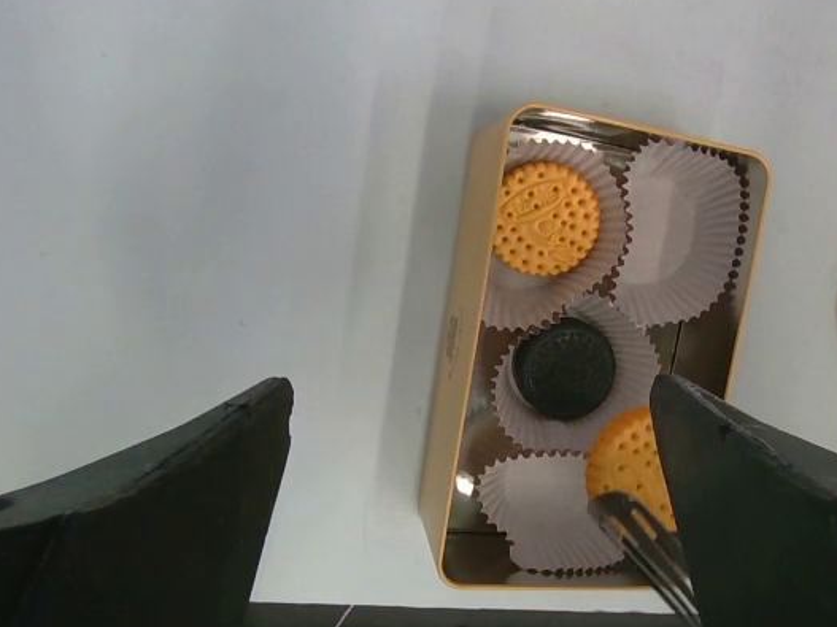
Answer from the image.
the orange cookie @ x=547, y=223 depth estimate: 10.2 inches
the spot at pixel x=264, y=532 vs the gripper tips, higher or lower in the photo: lower
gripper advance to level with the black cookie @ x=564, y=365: 2.9 inches
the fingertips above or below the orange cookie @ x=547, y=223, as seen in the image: below
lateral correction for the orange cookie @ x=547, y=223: right: 1.2 inches
